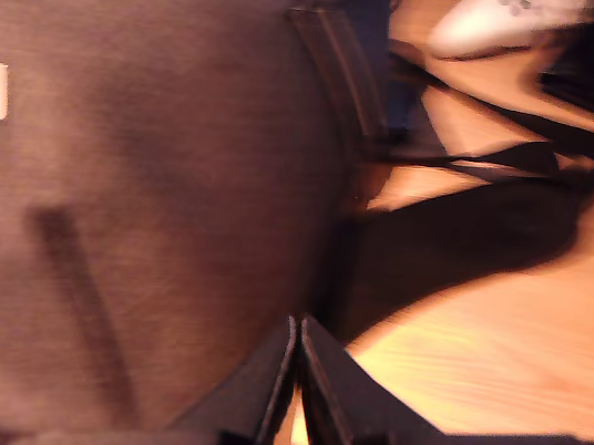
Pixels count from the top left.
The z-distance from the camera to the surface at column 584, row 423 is 0.294 metres.
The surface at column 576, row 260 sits 0.360 metres from the camera.
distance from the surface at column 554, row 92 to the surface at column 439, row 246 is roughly 0.201 metres
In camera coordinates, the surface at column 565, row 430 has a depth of 0.295 metres.
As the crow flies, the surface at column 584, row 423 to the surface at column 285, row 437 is 0.261 metres.
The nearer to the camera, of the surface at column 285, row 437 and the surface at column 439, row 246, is the surface at column 285, row 437.
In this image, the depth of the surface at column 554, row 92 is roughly 0.452 metres.
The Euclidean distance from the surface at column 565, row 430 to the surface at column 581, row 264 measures 0.120 metres.
